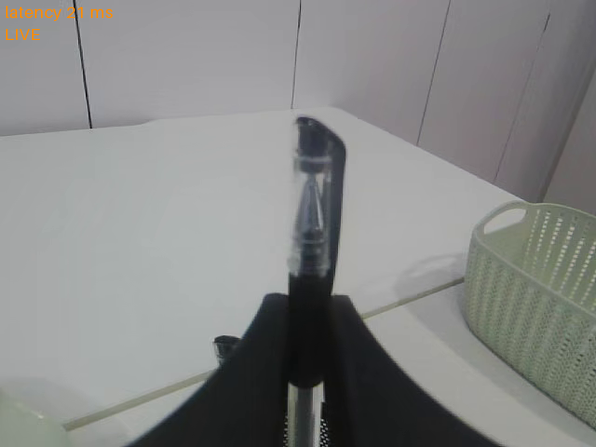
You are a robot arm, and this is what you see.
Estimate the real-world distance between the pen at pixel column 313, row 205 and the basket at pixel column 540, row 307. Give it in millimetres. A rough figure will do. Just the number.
294
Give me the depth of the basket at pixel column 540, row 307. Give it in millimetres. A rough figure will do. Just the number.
334
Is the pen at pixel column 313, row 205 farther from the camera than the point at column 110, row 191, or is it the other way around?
point at column 110, row 191
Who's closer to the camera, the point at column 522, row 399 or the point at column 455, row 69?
point at column 522, row 399
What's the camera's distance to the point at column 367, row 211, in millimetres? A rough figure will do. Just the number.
597
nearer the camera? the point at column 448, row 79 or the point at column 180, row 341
point at column 180, row 341
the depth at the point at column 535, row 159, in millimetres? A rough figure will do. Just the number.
1566
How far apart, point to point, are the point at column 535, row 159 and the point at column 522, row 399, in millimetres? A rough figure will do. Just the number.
1407
